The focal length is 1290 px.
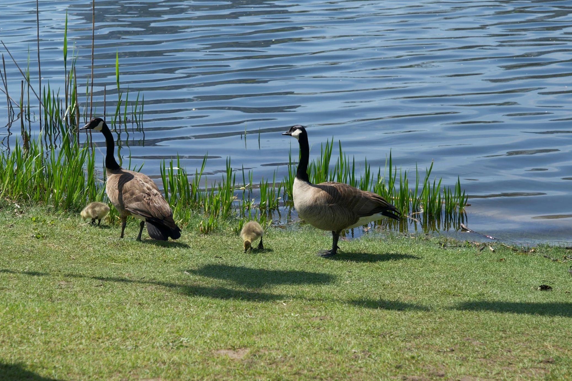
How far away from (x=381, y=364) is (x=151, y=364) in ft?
5.89

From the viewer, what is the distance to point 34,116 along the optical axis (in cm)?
3607

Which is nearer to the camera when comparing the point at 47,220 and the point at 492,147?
the point at 47,220

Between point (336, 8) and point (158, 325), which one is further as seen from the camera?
point (336, 8)

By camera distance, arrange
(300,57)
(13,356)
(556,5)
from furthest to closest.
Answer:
(556,5) > (300,57) > (13,356)

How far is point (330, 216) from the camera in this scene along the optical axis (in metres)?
17.5

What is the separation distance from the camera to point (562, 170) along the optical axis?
95.5 ft

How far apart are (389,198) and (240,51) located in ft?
107

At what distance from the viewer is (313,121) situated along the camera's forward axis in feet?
121

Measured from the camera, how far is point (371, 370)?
32.5 feet

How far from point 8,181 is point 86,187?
135 cm

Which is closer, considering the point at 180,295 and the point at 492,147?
the point at 180,295

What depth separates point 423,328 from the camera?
38.4 feet

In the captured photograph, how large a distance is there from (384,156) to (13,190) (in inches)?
469

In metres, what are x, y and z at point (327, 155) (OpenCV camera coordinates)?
(0.73, -0.61, 22.85)

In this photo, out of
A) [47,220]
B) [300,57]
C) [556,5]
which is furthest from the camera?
[556,5]

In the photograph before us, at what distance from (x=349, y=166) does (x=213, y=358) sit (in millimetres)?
18634

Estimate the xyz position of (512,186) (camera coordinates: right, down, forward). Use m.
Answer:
(4.86, -0.08, 27.68)

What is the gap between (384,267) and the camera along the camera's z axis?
53.7 ft

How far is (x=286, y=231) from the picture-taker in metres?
21.4

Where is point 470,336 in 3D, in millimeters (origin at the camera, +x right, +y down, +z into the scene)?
(1625, 1287, 11402)

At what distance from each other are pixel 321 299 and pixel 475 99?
91.1ft

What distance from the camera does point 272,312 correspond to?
1244 cm
